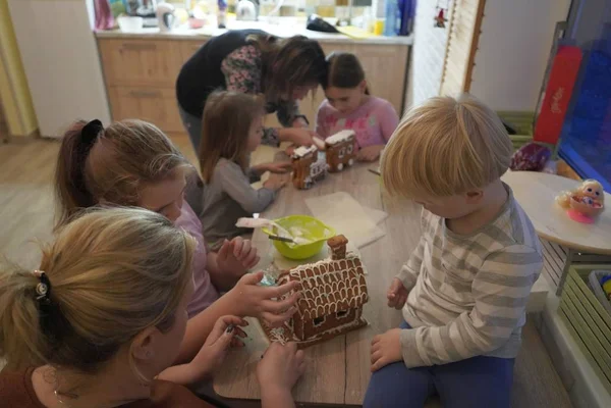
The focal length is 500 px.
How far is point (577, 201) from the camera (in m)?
1.186
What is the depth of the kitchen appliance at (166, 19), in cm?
325.2
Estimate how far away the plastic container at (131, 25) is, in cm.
329.9
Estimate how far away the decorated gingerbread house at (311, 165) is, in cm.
167.6
